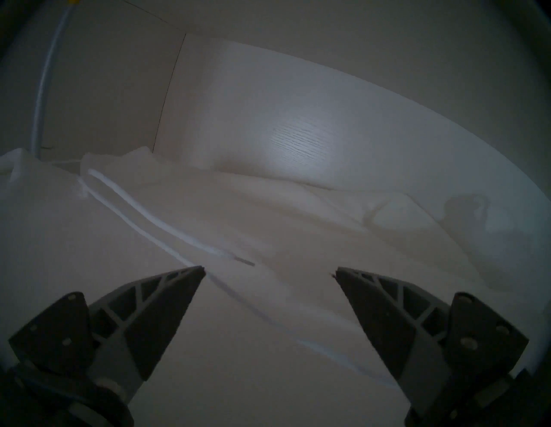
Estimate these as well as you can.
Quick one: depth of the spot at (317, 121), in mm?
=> I'd estimate 323 mm.
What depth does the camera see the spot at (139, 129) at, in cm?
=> The camera is 39.5 cm from the spot at (139, 129).
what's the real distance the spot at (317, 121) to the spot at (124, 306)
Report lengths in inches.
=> Around 13.1 in.
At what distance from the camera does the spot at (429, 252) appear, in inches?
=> I'd say 11.8 in.
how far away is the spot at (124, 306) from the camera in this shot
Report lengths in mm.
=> Looks like 69 mm.
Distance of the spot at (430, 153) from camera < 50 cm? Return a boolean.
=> true
